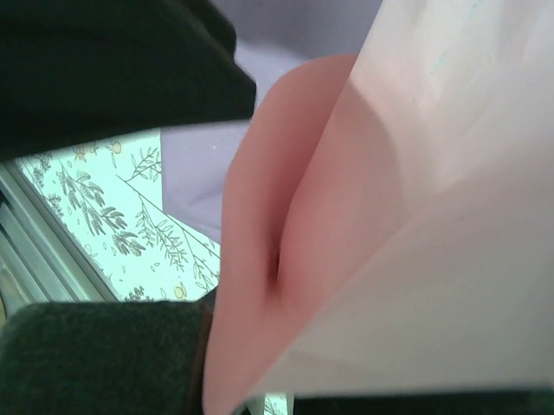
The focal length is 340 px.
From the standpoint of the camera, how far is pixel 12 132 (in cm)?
7.6

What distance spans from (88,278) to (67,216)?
5.2 centimetres

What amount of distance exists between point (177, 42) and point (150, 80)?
0.038 ft

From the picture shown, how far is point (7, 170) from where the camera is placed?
308 mm

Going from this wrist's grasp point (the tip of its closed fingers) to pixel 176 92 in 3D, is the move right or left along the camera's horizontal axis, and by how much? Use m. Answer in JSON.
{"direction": "left", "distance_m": 0.026}

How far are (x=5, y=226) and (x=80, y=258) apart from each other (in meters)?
0.119

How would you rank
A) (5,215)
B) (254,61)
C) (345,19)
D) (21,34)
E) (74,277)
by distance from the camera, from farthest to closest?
(5,215) → (74,277) → (254,61) → (345,19) → (21,34)

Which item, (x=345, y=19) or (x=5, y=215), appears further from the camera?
(x=5, y=215)

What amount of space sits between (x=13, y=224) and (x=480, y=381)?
388 millimetres

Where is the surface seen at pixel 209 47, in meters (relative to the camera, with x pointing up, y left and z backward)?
(0.041, 0.018, -0.087)

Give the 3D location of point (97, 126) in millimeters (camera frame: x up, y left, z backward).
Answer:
(20, 46, -86)

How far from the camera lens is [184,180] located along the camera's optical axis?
0.198m

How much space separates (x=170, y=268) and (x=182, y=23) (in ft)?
0.546

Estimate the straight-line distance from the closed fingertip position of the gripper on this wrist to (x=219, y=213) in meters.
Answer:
0.053

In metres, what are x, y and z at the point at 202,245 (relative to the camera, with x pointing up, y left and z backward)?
(-0.024, 0.045, -0.202)

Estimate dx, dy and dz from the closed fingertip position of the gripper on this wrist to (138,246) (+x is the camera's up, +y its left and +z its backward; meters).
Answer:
(-0.008, 0.093, -0.080)

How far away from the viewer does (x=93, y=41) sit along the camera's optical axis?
0.250ft

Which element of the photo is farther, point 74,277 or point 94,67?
point 74,277

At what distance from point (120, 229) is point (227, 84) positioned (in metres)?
0.179

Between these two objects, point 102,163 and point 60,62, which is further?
point 102,163

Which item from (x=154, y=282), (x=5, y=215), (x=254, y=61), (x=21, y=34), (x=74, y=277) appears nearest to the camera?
(x=21, y=34)

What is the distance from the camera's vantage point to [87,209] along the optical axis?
0.832 feet

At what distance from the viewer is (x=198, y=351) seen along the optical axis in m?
0.048

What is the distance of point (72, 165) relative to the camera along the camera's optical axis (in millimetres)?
257

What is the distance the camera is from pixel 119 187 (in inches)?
9.16

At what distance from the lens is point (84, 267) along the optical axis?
26.4 centimetres

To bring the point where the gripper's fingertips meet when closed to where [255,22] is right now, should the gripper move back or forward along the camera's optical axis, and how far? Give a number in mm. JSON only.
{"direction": "forward", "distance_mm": 19}
